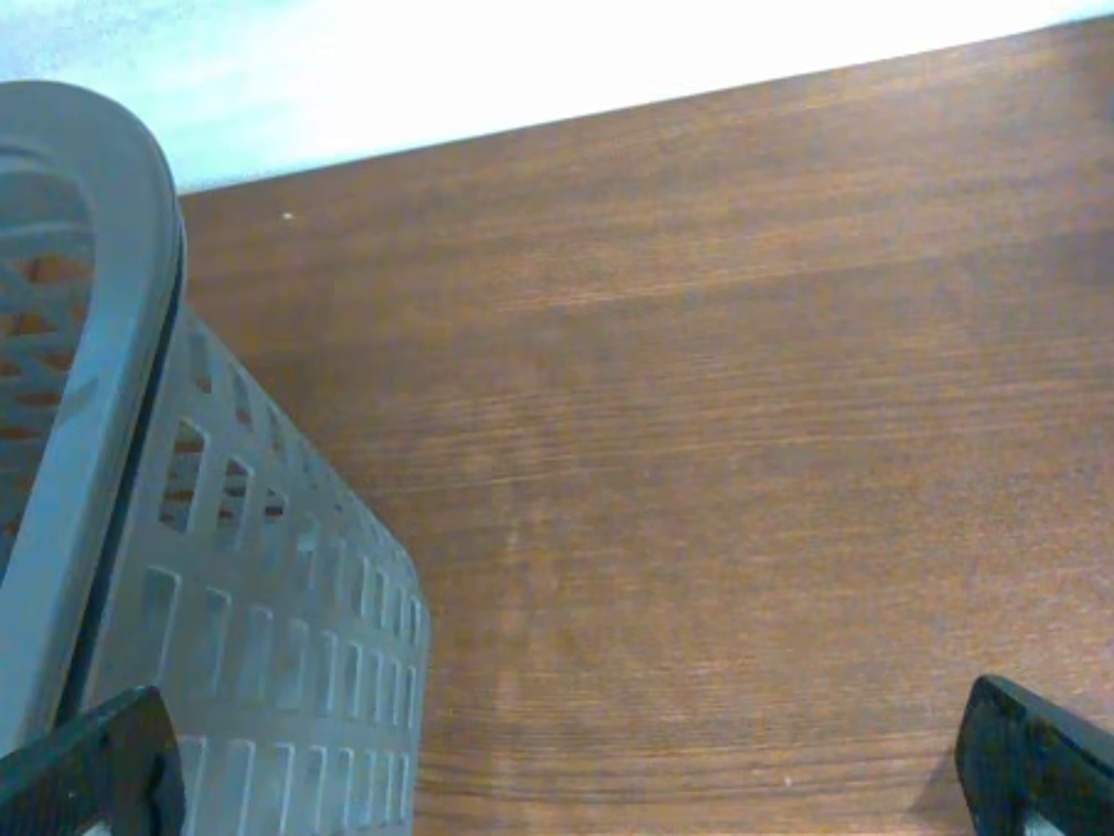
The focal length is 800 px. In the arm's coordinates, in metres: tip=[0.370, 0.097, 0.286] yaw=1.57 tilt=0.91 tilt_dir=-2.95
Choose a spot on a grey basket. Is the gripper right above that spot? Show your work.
Grey basket: pixel (6, 296)
Spot straight below the gripper: (725, 787)
Gap right in the picture ≈ -0.191 m
Gap up in the picture ≈ 0.132 m
Picture right, in the arm's axes = (cos(yaw), sin(yaw)) = (cos(1.57), sin(1.57)) = (0.001, 1.000)
Picture up, in the arm's axes = (-sin(yaw), cos(yaw)) = (-1.000, 0.001)
Move = gap right × picture right + gap up × picture up = -0.191 × (0.001, 1.000) + 0.132 × (-1.000, 0.001) = (-0.132, -0.191) m
Goal = tip + move = (0.370, 0.097) + (-0.132, -0.191) = (0.238, -0.094) m
Distance to move = √((-0.132)² + (-0.191)²) = 0.232 m
Lined up (within 0.02 m)? 0.232 ≥ 0.02, so no
